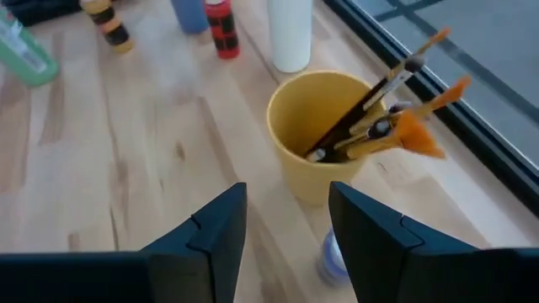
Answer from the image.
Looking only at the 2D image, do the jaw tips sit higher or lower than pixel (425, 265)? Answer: higher
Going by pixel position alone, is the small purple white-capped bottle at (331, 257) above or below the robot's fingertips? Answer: below
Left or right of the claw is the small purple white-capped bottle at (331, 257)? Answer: right
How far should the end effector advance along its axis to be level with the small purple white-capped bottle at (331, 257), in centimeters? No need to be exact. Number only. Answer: 3
